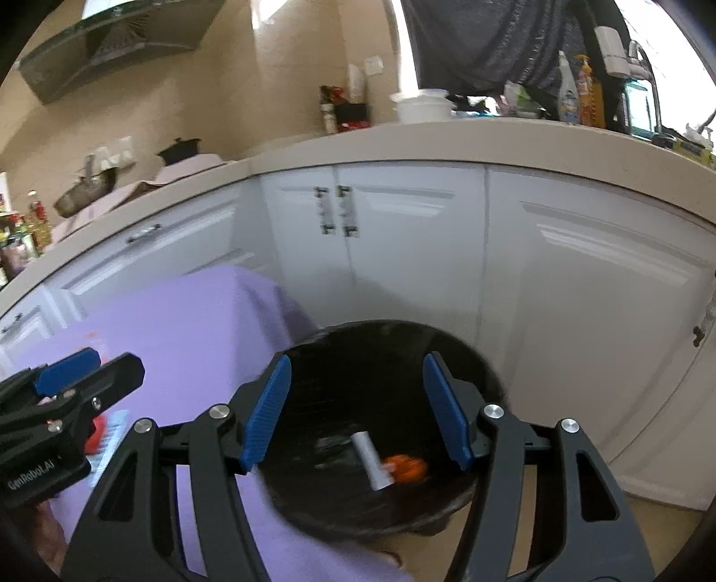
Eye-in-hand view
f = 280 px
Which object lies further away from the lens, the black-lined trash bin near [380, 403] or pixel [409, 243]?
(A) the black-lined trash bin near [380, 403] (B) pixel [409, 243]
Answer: (B) pixel [409, 243]
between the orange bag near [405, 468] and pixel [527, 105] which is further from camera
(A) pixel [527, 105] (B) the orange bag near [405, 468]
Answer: (A) pixel [527, 105]
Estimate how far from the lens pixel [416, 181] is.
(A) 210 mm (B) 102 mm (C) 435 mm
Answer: (C) 435 mm
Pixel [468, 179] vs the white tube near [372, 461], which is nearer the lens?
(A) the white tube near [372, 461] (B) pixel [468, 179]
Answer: (A) the white tube near [372, 461]
